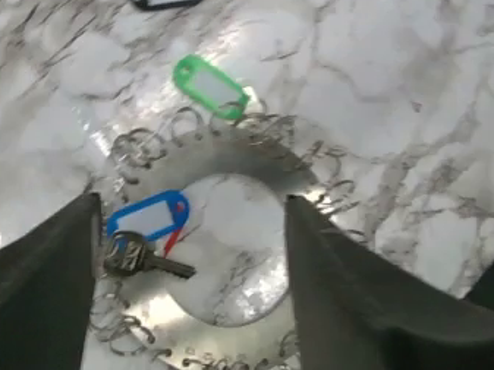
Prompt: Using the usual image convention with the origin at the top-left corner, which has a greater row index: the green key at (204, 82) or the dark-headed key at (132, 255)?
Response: The dark-headed key

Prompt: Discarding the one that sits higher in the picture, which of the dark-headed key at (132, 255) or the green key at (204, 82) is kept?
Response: The dark-headed key

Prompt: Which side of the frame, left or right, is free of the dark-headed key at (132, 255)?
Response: Right

